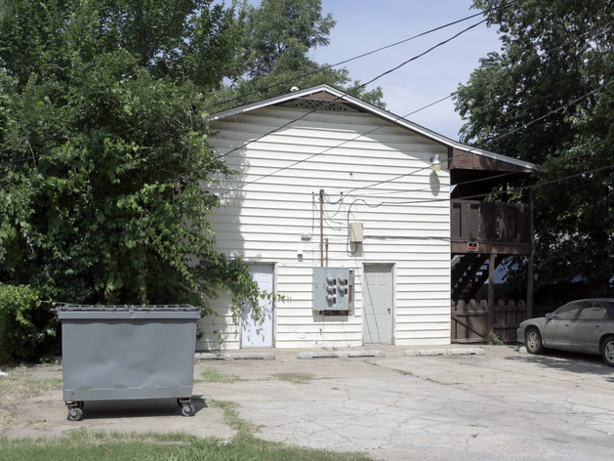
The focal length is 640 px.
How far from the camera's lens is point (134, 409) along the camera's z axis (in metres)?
8.88

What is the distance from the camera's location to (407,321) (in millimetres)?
17548

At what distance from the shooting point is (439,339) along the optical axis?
17757 millimetres

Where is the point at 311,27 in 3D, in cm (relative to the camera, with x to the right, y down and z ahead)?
(32, -1319, 4188)

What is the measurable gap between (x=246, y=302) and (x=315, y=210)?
301cm

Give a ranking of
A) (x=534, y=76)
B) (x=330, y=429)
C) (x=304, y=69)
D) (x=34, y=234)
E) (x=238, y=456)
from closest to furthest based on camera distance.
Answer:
(x=238, y=456) < (x=330, y=429) < (x=34, y=234) < (x=534, y=76) < (x=304, y=69)

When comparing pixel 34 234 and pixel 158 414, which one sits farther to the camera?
pixel 34 234

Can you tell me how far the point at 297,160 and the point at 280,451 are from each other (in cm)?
1112

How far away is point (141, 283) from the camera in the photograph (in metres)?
13.7

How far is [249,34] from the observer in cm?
4154

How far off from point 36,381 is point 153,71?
27.3 ft

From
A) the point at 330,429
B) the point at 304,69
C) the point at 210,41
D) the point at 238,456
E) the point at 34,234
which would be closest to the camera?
the point at 238,456

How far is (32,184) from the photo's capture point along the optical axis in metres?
12.7

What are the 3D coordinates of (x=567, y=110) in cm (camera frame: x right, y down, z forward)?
(893, -410, 2207)

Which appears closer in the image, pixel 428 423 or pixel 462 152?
pixel 428 423

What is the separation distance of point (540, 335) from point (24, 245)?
12.4 metres

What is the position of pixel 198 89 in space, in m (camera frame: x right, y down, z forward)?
(-2.53, -3.30, 15.01)

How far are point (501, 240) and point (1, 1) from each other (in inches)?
567

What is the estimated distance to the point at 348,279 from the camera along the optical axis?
1694 cm

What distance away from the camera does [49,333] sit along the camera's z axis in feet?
43.5

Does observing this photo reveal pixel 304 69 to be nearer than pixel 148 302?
No

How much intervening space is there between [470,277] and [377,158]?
18.4 ft

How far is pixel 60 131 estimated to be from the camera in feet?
43.1
